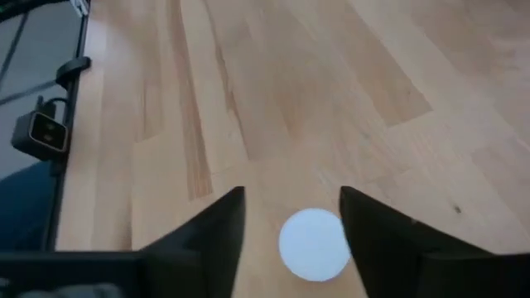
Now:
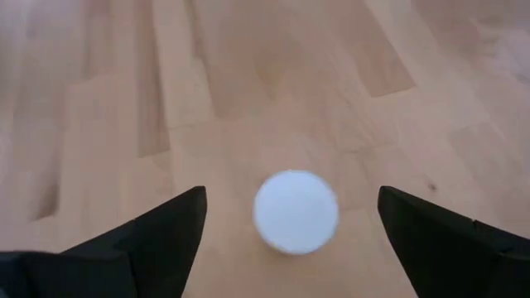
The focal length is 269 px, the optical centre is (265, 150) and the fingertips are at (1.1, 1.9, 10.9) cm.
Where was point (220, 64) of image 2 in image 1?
[249, 112]
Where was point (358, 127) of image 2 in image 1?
[378, 156]
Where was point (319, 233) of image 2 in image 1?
[334, 263]
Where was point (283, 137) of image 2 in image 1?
[307, 173]
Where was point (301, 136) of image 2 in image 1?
[324, 170]
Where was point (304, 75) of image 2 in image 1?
[322, 113]
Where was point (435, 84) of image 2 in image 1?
[452, 104]
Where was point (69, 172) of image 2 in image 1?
[138, 214]
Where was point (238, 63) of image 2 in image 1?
[265, 109]
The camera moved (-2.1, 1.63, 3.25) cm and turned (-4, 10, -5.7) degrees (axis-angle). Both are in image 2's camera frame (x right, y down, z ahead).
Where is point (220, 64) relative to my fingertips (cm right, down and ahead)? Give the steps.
In image 1: (249, 112)
Lens distortion: small
With the camera's turn undone = (249, 112) rotated by (4, -10, 5.7) degrees = (205, 88)
Parallax in y = 88 − 64 = 24 px
Pixels from centre = 88 − 150 = -62 px
Depth = (focal length × move down − pixels from centre × move ahead) / parallax = (269 × 1.63 − (-62) × 3.25) / 24 = (438.47 − (-201.5)) / 24 = 639.97 / 24 = 26.7 cm
Right of the camera ≈ -4.5 cm
Down from the camera ≈ -8.7 cm
From the fingertips = (right, down, depth) − fingertips = (-4.5, -8.7, 26.7) − (1.1, 1.9, 10.9) = (-5.6, -10.6, 15.8) cm
Between the fingers? no
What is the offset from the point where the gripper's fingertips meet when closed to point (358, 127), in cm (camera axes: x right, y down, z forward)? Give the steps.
In image 1: (378, 156)
Lens distortion: small
With the camera's turn undone = (378, 156) rotated by (4, -10, 5.7) degrees = (326, 146)
Parallax in x = 326 − 358 = -32 px
Pixels from centre = 326 − 265 = 61 px
Depth = (focal length × move right − pixels from centre × move ahead) / parallax = (269 × (-2.1) − 61 × 3.25) / (-32) = (-564.9 − 198.25) / (-32) = -763.15 / (-32) = 23.8 cm
Right of the camera = (x − centre x) × depth / focal length = (358 − 265) × 23.8 / 269 = 8.2 cm
Down from the camera = (y − centre y) × depth / focal length = (127 − 150) × 23.8 / 269 = -2.0 cm
From the fingertips = (right, down, depth) − fingertips = (8.2, -2.0, 23.8) − (1.1, 1.9, 10.9) = (7.1, -3.9, 12.9) cm
Between the fingers? no
